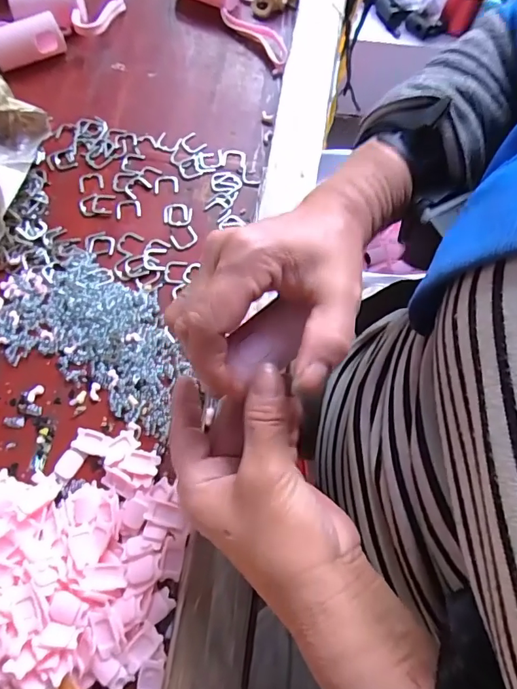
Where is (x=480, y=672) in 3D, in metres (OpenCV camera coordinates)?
(0.088, 0.130, 0.186)

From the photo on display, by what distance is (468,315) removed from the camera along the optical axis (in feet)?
0.570

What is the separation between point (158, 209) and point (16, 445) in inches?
8.10

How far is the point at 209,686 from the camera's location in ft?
0.828

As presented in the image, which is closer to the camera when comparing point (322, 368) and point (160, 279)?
point (322, 368)

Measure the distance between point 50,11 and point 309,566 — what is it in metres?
0.494

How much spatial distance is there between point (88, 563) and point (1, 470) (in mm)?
88

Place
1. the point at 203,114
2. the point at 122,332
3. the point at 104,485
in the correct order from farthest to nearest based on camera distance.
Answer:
the point at 203,114, the point at 122,332, the point at 104,485

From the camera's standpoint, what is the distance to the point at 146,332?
0.333 meters

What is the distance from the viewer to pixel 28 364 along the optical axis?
0.328m

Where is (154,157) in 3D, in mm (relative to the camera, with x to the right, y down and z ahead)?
(-89, -160, 391)

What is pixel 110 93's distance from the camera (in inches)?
16.34

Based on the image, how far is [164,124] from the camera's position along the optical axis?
0.400m

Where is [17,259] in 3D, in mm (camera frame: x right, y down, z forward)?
(-186, -66, 354)

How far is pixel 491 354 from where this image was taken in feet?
0.521

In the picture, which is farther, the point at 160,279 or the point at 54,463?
the point at 160,279

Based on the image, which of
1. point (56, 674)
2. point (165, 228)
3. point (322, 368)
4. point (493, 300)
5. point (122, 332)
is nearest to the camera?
point (493, 300)

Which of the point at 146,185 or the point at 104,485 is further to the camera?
the point at 146,185

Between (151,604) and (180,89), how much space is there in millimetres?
407

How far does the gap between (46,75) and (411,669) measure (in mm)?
513

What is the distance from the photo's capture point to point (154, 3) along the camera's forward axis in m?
0.458

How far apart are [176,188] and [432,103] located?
211mm

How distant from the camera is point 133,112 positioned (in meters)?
0.404
